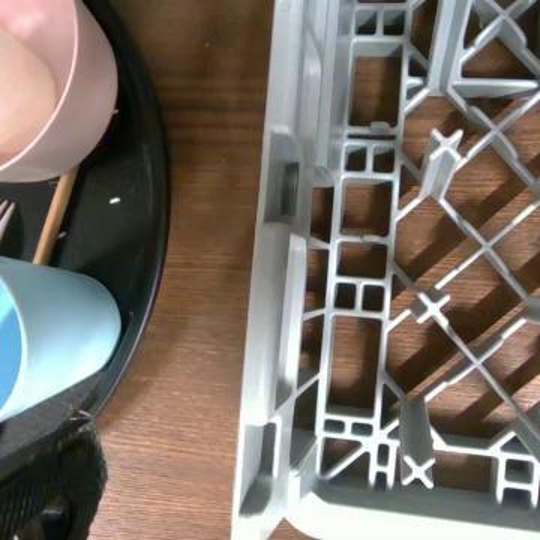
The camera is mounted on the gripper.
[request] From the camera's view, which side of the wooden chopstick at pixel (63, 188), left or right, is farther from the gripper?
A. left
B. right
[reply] A
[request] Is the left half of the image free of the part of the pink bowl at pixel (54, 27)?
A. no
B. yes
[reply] A
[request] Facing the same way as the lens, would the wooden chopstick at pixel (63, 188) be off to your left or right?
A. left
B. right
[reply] A
